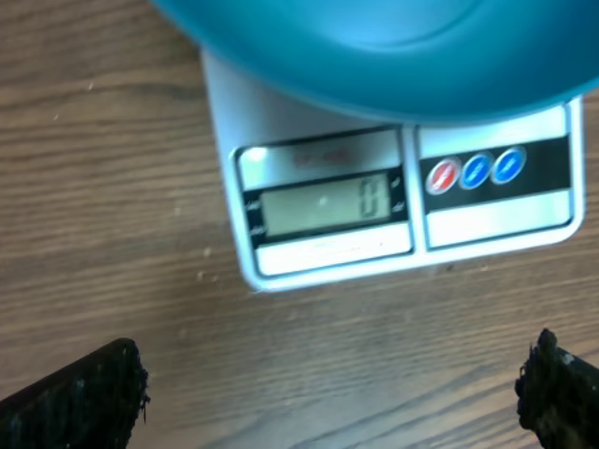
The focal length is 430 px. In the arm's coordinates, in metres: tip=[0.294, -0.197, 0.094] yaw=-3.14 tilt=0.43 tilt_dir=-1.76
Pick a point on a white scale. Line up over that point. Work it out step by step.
White scale: at (365, 198)
Where the gripper would land: (321, 286)
Error right in the picture ≈ 0.017 m
Error up in the picture ≈ 0.038 m
Picture right, in the arm's axes = (cos(yaw), sin(yaw)) = (cos(-3.14), sin(-3.14)) = (-1.000, -0.002)
Picture up, in the arm's axes = (-sin(yaw), cos(yaw)) = (0.002, -1.000)
Move = error right × picture right + error up × picture up = 0.017 × (-1.000, -0.002) + 0.038 × (0.002, -1.000) = (-0.017, -0.038) m
Target = tip + move = (0.294, -0.197) + (-0.017, -0.038) = (0.277, -0.235) m
Distance to move = √((-0.017)² + (-0.038)²) = 0.042 m
Lined up before the move (within 0.02 m)? 0.042 ≥ 0.02, so no
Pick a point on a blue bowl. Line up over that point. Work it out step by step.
Blue bowl: at (455, 50)
Where the gripper would land: (321, 286)
Error right in the picture ≈ 0.047 m
Error up in the picture ≈ 0.094 m
Picture right, in the arm's axes = (cos(yaw), sin(yaw)) = (cos(-3.14), sin(-3.14)) = (-1.000, -0.002)
Picture up, in the arm's axes = (-sin(yaw), cos(yaw)) = (0.002, -1.000)
Move = error right × picture right + error up × picture up = 0.047 × (-1.000, -0.002) + 0.094 × (0.002, -1.000) = (-0.047, -0.094) m
Target = tip + move = (0.294, -0.197) + (-0.047, -0.094) = (0.247, -0.291) m
Distance to move = √((-0.047)² + (-0.094)²) = 0.105 m
Lined up before the move (within 0.02 m)? 0.105 ≥ 0.02, so no
